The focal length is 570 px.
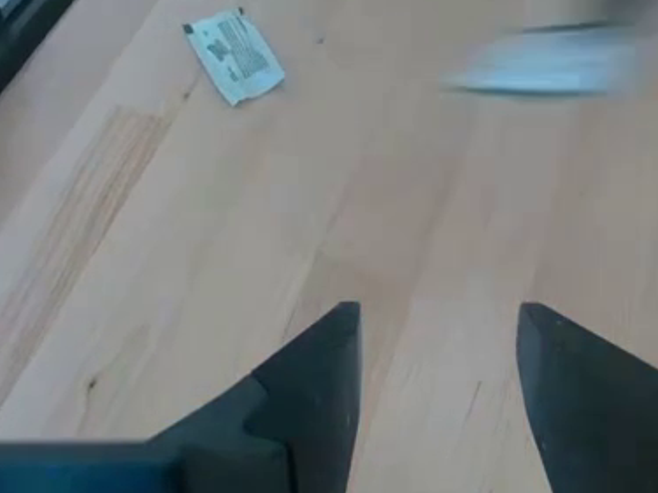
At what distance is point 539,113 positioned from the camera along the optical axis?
10.97 inches

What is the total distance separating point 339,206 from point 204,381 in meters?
0.10

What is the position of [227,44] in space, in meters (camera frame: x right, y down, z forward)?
(-0.053, -0.107, 0.307)

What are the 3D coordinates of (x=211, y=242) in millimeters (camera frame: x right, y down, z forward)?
(-52, -2, 262)

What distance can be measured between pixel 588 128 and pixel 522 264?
0.08 meters

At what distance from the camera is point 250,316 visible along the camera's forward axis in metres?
0.25

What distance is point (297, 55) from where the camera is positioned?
30.4cm

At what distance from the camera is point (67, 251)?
26.6cm

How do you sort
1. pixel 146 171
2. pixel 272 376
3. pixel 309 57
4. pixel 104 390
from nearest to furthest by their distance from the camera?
1. pixel 272 376
2. pixel 104 390
3. pixel 146 171
4. pixel 309 57

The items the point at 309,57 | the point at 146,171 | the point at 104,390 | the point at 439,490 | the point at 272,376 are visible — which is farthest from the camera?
the point at 309,57

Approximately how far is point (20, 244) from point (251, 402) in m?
0.24

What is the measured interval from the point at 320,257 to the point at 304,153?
0.06 meters

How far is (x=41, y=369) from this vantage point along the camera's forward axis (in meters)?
0.24

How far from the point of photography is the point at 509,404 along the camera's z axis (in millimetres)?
223

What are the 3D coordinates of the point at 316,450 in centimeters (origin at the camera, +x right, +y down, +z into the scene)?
(-0.1, 2.7, 7.5)

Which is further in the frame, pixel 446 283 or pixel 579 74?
pixel 579 74

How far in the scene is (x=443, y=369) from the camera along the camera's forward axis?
230 millimetres

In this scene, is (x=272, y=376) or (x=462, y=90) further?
(x=462, y=90)

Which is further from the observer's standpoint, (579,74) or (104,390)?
(579,74)

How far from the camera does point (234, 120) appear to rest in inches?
11.39

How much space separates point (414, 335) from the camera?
0.24m

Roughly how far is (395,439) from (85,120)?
0.21 meters

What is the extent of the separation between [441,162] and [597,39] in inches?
4.67
